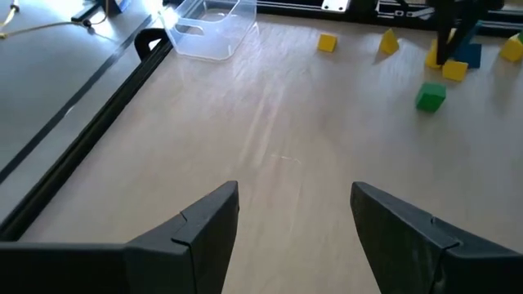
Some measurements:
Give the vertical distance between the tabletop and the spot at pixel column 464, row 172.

0.0cm.

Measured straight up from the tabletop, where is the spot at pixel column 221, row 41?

3.6cm.

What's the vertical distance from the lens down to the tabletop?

30.9cm.

